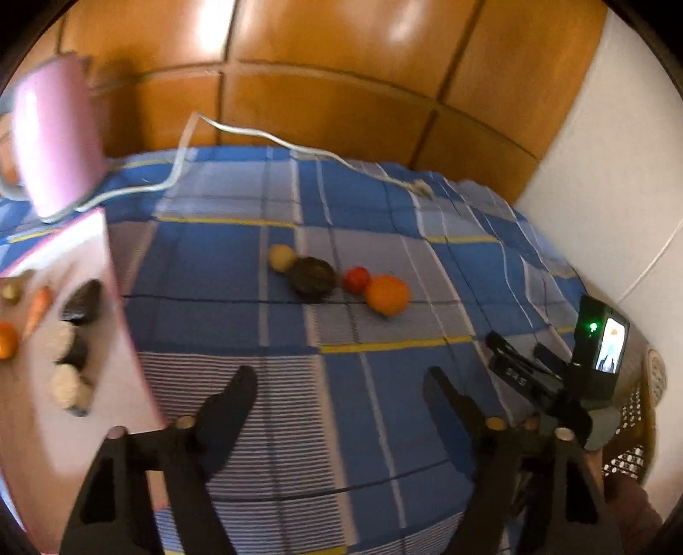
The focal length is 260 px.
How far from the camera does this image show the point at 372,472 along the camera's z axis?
14.8 cm

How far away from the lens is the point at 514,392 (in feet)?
0.706

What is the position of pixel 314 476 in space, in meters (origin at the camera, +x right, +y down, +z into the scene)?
(-0.016, 0.114, 0.138)

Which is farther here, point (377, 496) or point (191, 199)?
point (191, 199)

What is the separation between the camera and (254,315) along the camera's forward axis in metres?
0.205

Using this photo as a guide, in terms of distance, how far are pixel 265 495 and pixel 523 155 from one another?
2.589 ft

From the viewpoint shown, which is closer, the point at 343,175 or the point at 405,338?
the point at 405,338

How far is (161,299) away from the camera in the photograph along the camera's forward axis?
0.185 metres

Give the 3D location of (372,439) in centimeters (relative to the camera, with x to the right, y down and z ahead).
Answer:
(2.3, 10.1, 16.4)

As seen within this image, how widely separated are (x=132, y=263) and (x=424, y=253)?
1.091ft

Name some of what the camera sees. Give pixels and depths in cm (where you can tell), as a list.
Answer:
- pale pink tray (91, 243)
- orange (387, 294): 21.9 cm
- blue checked cloth (222, 265): 22.7 cm
- carrot (37, 310)
- pink appliance (56, 136)

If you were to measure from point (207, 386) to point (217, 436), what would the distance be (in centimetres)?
10.0

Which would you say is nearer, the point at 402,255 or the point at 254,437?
the point at 254,437

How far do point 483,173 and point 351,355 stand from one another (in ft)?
1.900

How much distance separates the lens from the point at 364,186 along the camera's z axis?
0.349 metres

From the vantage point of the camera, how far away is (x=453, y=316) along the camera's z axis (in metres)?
0.262

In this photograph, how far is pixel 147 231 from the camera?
222 mm

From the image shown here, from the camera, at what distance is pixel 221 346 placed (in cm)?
18.1
